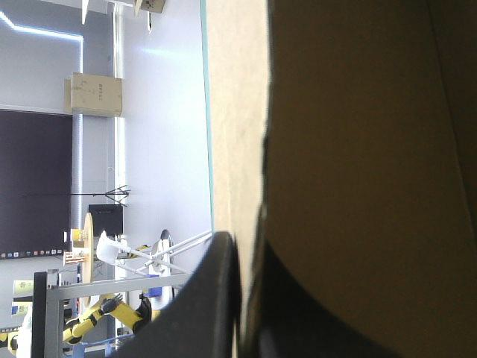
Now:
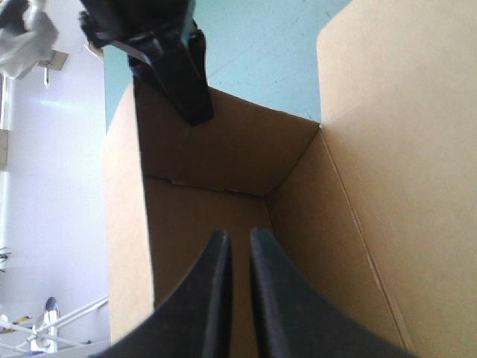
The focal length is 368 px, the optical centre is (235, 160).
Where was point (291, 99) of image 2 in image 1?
out of view
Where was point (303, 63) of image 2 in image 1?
out of view
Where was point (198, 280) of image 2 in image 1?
on the gripper
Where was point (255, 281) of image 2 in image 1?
on the gripper
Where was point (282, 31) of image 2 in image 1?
out of view
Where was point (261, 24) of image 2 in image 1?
out of view
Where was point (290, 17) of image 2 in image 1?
out of view
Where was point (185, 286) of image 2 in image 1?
on the gripper
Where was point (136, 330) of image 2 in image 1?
on the gripper
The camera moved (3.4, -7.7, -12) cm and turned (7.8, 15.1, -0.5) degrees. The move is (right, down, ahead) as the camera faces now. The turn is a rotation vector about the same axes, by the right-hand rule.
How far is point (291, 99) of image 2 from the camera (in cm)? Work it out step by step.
Same point in image 1: out of view, so can't triangulate
Depth ~ 37.7 cm
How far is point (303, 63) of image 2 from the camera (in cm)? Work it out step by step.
Same point in image 1: out of view, so can't triangulate
Depth ~ 36.6 cm
